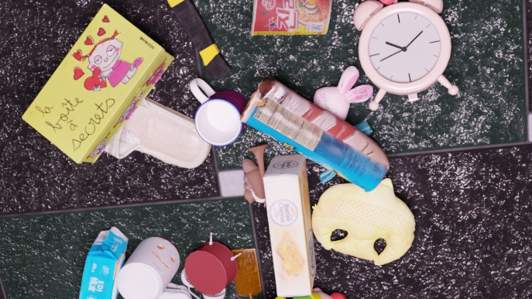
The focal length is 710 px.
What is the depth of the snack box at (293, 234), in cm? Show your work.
Edge pixels: (283, 155), (296, 296)
Physical size ≈ 22.8 cm
Size in the image = √((296 − 283)² + (296 − 155)²) = 142 px
Depth = focal length × physical size ÷ size in the image = 710 × 22.8 ÷ 142 = 114.0 cm
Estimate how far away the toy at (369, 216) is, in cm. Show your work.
Edge pixels: (311, 221), (415, 221)
Physical size ≈ 16.7 cm
Size in the image = 415 − 311 = 104 px
Depth = focal length × physical size ÷ size in the image = 710 × 16.7 ÷ 104 = 114.0 cm
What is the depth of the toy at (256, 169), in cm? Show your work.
Edge pixels: (255, 145), (253, 202)
Physical size ≈ 9.2 cm
Size in the image = √((255 − 253)² + (202 − 145)²) = 57 px
Depth = focal length × physical size ÷ size in the image = 710 × 9.2 ÷ 57 = 114.6 cm
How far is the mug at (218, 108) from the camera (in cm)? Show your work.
Edge pixels: (205, 81), (205, 141)
Physical size ≈ 9.5 cm
Size in the image = 141 − 81 = 60 px
Depth = focal length × physical size ÷ size in the image = 710 × 9.5 ÷ 60 = 112.4 cm
